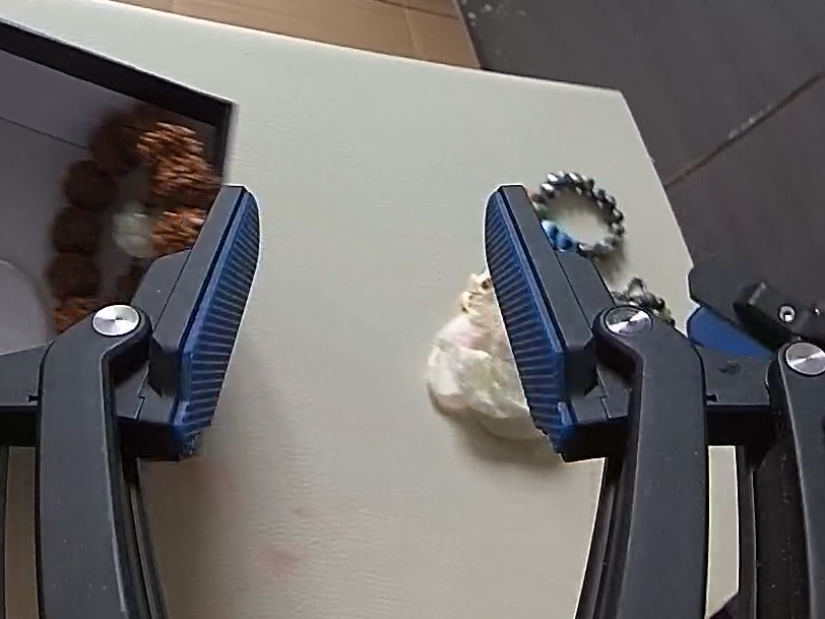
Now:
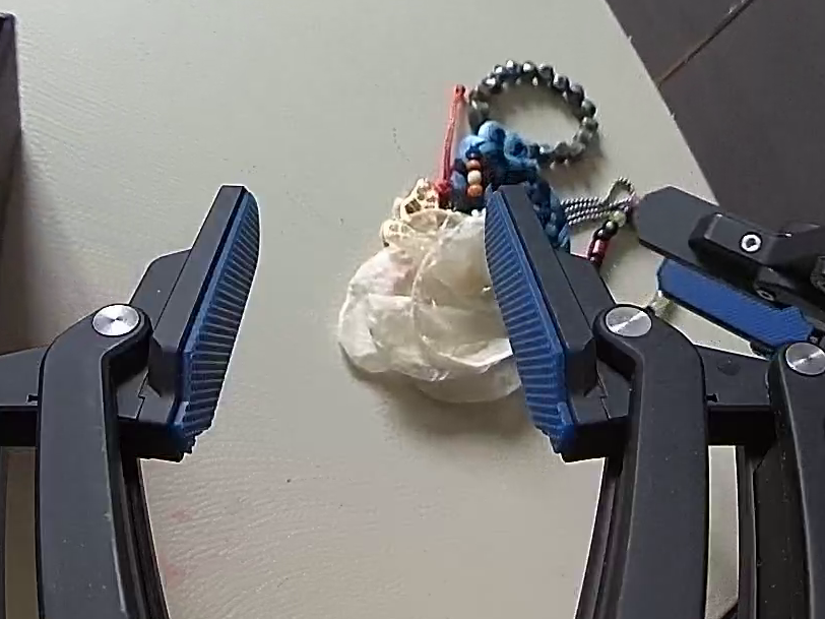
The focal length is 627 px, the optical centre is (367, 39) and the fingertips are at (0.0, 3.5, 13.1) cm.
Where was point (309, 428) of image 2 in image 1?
[402, 449]
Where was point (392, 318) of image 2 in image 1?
[474, 367]
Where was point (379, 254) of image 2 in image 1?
[459, 317]
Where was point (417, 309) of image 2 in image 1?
[493, 362]
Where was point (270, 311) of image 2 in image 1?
[363, 353]
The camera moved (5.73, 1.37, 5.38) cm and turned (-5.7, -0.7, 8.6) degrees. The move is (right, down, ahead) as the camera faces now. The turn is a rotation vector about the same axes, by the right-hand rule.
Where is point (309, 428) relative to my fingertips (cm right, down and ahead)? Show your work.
Same point in image 1: (402, 449)
Lens distortion: too large to triangulate
Estimated depth ~ 17.0 cm
Right of the camera ~ -1.8 cm
Down from the camera ~ 12.3 cm
From the fingertips = (right, down, depth) - fingertips = (-1.8, 12.3, 17.0) - (0.0, 3.5, 13.1) = (-1.8, 8.8, 3.9) cm
Between the fingers? no
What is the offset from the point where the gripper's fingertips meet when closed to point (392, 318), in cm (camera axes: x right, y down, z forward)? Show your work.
Same point in image 1: (474, 367)
Lens distortion: too large to triangulate
Estimated depth ~ 19.2 cm
Right of the camera ~ 0.8 cm
Down from the camera ~ 9.2 cm
From the fingertips = (right, down, depth) - fingertips = (0.8, 9.2, 19.2) - (0.0, 3.5, 13.1) = (0.8, 5.7, 6.1) cm
Between the fingers? no
